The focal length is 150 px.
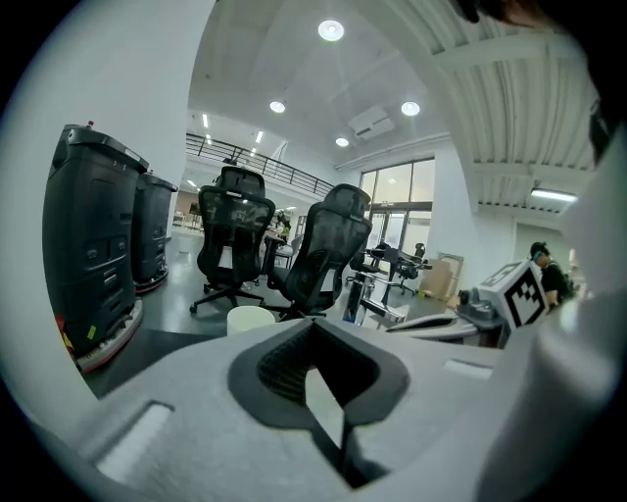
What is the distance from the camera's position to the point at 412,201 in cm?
445.9

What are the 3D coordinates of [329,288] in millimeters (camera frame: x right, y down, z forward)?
(108, 268, 949)

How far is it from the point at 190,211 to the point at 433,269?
8496mm

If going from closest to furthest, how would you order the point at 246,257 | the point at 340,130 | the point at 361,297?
the point at 361,297 < the point at 246,257 < the point at 340,130

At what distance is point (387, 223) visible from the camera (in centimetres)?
520.4

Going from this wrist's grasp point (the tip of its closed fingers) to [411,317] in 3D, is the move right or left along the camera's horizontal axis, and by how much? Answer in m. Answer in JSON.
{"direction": "right", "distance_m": 1.482}

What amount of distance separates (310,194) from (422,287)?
5.09m

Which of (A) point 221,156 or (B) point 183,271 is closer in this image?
(B) point 183,271

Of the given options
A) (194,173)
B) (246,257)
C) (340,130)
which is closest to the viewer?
(246,257)

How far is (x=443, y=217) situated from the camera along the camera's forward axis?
3419mm

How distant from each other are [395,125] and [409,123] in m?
0.50

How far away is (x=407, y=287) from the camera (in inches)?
126.70

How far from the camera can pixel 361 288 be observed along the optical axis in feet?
1.17

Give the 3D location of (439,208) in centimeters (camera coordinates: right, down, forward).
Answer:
(373.2, -118.0, 351.8)

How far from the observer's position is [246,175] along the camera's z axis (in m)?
0.80

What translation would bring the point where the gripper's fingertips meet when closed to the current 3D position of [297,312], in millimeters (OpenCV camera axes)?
(-138, 471, 1036)

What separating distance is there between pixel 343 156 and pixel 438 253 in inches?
217.63

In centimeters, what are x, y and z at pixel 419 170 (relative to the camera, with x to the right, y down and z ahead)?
(384.7, -282.4, 429.5)

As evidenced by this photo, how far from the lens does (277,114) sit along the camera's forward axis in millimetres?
4223

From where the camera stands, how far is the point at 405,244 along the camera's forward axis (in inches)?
181.68

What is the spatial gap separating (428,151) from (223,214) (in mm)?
6176

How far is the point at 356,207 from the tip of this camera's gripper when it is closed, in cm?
78.9

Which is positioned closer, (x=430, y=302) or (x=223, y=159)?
(x=430, y=302)

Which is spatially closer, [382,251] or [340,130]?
[382,251]

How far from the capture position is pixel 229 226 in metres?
0.92

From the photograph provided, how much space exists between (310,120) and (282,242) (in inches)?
233.03

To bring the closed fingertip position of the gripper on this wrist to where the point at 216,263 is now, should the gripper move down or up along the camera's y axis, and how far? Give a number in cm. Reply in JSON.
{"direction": "down", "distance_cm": 5.1}
